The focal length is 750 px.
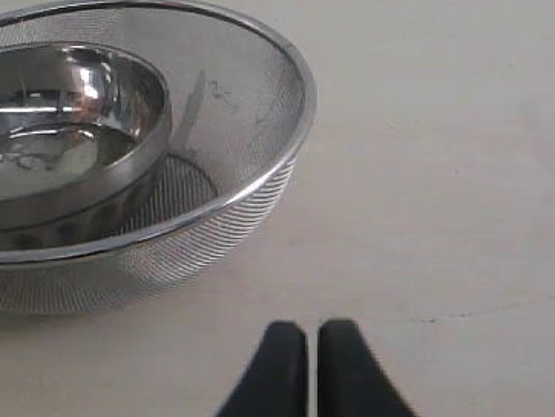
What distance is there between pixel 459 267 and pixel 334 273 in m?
0.061

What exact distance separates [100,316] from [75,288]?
0.215 feet

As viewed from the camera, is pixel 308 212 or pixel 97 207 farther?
pixel 308 212

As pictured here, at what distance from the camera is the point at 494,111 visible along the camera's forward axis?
0.475 metres

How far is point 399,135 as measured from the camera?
45.9cm

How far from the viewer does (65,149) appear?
0.397m

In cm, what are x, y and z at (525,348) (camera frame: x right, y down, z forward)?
(10.8, 6.1, 32.9)

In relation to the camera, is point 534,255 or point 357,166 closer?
point 534,255

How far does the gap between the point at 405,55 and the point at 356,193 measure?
0.165 metres

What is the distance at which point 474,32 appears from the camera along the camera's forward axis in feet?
1.834

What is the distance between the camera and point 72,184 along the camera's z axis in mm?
317

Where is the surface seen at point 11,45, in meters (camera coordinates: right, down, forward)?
(-0.143, -0.089, 0.416)

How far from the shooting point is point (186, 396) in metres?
0.321

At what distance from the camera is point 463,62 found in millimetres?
525

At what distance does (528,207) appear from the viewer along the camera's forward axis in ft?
1.313

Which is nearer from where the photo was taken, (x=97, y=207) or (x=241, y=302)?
(x=97, y=207)

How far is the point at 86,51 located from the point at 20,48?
3.5cm

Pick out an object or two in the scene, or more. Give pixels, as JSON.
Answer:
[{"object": "steel mesh bowl", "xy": [247, 94]}]
